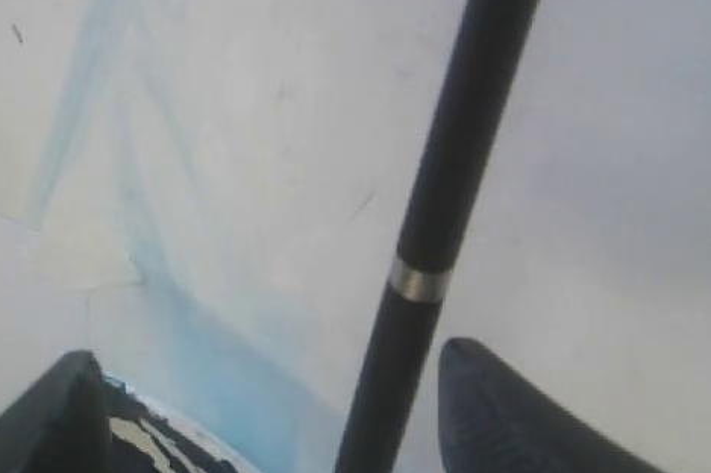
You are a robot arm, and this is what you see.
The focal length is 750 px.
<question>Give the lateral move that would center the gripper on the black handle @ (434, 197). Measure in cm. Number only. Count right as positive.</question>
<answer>2.5</answer>
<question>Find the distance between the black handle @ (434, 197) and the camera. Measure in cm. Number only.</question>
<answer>11.0</answer>
